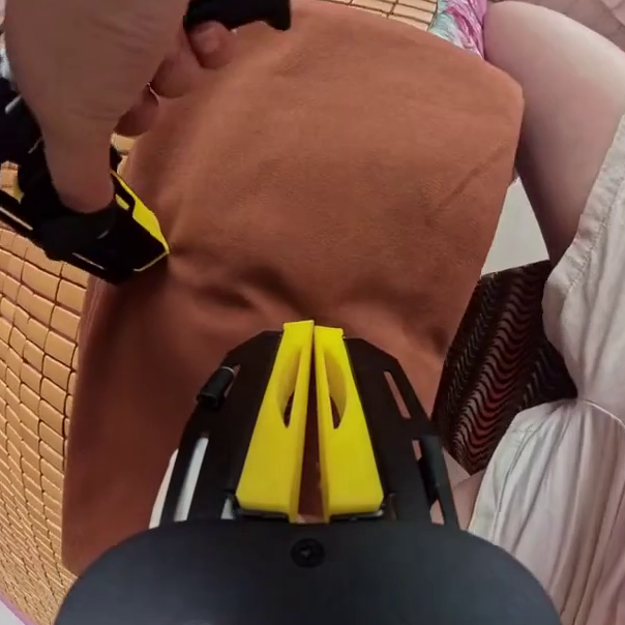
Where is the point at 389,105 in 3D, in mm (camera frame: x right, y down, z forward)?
(60, -167, 196)

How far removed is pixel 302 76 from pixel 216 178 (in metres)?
0.114

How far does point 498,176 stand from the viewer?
0.193m

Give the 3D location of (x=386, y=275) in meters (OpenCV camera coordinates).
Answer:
(0.051, -0.026, 0.198)

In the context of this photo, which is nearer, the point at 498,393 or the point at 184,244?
the point at 184,244

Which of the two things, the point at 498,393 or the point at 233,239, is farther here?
the point at 498,393

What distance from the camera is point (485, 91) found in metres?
0.188

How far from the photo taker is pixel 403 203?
0.643 feet

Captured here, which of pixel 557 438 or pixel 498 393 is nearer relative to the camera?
pixel 557 438

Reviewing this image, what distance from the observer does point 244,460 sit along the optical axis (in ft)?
0.219

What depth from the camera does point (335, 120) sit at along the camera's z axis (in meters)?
0.197

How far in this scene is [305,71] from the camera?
196 mm

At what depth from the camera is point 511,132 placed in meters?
0.189

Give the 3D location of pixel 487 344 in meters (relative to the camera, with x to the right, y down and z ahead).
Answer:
(0.299, 0.052, 0.440)

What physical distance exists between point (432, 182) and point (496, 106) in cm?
11.4

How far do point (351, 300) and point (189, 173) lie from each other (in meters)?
0.157

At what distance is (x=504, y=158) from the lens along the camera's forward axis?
0.628 ft

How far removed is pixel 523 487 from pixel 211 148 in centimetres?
38.9

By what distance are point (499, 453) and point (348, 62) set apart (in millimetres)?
394

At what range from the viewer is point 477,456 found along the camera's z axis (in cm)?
37.5

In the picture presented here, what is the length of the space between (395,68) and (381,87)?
29 millimetres
